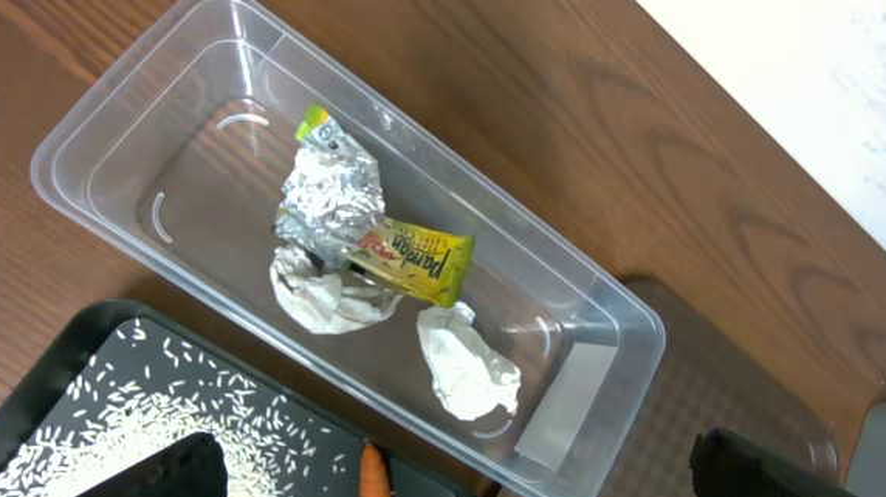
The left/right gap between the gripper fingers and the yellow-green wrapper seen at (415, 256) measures 25 mm left.
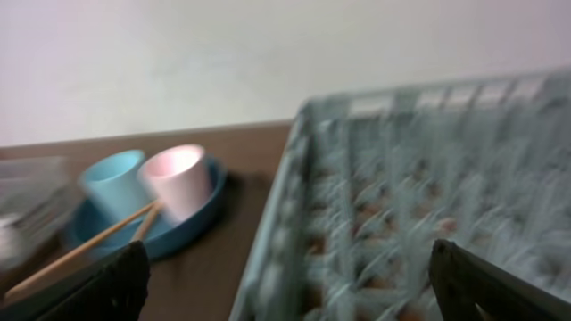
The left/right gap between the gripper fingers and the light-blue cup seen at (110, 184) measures 212 mm left.
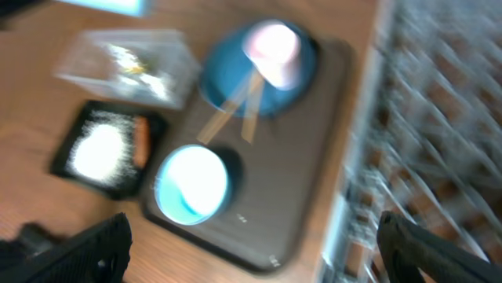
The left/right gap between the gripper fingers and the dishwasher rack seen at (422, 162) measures 223 mm right.
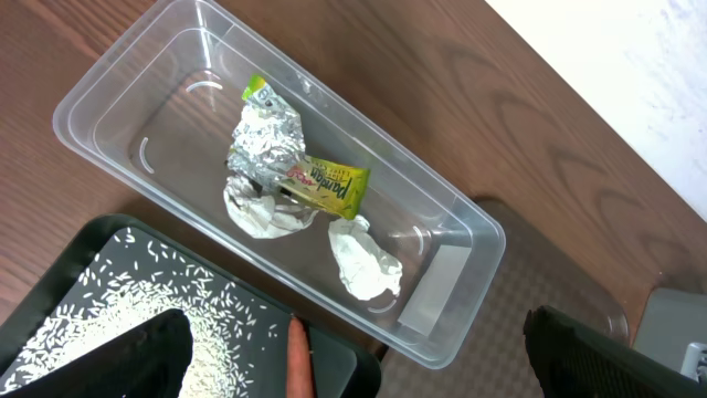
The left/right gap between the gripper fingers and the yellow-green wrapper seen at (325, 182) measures 27 mm left.
